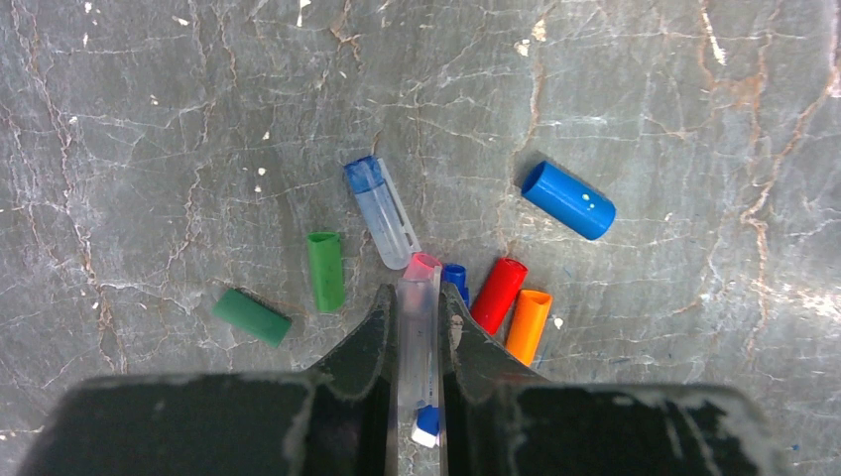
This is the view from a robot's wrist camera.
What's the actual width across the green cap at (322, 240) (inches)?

0.5 inches

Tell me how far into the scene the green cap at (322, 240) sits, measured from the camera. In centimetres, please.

16.3 centimetres

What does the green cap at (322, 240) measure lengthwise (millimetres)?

31 millimetres

